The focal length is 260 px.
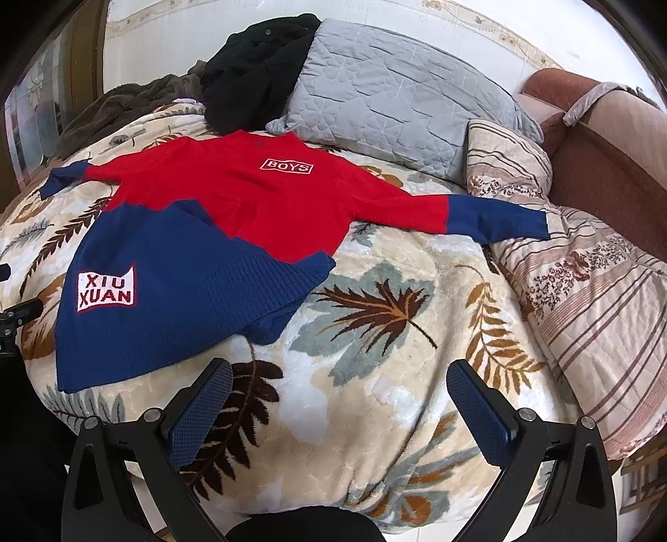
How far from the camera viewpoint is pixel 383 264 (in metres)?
0.287

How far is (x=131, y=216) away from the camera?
227mm

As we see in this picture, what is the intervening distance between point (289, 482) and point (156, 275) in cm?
21.1

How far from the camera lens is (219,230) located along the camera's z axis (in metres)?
0.246

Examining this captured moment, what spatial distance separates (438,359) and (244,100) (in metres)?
0.586

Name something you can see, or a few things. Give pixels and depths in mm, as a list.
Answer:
- red-and-blue sweater (234, 217): 271 mm
- leaf-print blanket (375, 396): 188 mm

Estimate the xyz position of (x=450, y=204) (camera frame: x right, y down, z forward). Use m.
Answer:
(0.173, -0.124, 0.356)

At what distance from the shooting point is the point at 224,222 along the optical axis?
0.866ft

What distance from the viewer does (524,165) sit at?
1.358 ft

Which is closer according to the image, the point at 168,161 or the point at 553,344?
the point at 553,344

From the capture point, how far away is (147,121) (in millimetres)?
460

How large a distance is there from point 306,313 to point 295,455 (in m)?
0.122

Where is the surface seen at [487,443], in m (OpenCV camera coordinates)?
(0.052, 0.055, 0.065)

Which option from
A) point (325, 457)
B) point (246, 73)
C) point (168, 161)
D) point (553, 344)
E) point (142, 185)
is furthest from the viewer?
point (246, 73)

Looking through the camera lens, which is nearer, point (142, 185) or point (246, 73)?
point (142, 185)

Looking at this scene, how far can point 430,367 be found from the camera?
0.210 meters

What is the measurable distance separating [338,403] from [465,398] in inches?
4.54

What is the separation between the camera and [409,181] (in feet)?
1.507
